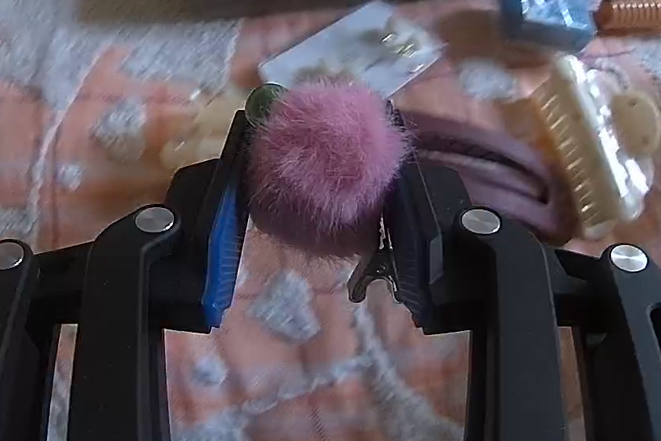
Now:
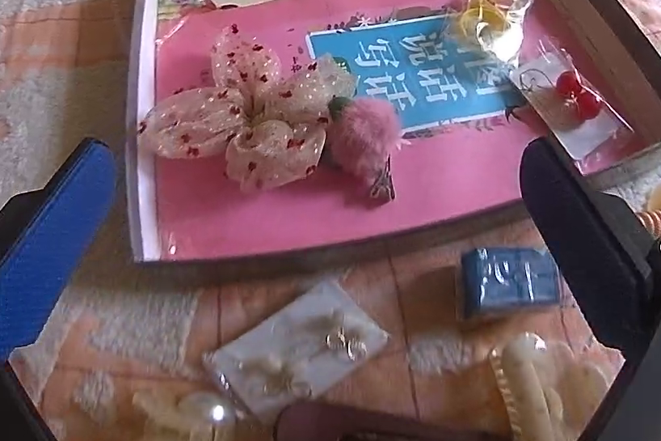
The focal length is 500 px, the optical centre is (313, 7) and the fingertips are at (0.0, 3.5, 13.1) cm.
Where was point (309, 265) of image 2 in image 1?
out of view
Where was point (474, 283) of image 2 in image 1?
[514, 2]
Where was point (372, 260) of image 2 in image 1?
out of view
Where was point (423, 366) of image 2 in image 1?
[474, 90]
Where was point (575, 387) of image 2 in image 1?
[625, 121]
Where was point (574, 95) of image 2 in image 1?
out of view
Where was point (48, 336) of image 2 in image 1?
[71, 67]
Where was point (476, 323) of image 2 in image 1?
[517, 59]
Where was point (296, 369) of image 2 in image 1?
[354, 73]
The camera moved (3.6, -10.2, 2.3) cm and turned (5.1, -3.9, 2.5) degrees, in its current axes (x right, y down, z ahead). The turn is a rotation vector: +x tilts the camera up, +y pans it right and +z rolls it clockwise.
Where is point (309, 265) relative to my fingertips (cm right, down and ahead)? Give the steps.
Match in image 1: out of view, so can't triangulate
Estimated depth ≈ 18.6 cm
Right of the camera ≈ -0.2 cm
Down from the camera ≈ 10.6 cm
Offset = (right, down, depth) − fingertips = (-0.2, 10.6, 18.6) − (0.0, 3.5, 13.1) = (-0.2, 7.1, 5.5) cm
Between the fingers? no
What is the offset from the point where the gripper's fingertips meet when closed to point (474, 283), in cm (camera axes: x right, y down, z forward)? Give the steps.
Match in image 1: (514, 2)
Lens distortion: too large to triangulate
Estimated depth ≈ 17.4 cm
Right of the camera ≈ 6.6 cm
Down from the camera ≈ 11.3 cm
Offset = (right, down, depth) − fingertips = (6.6, 11.3, 17.4) − (0.0, 3.5, 13.1) = (6.6, 7.8, 4.3) cm
Between the fingers? no
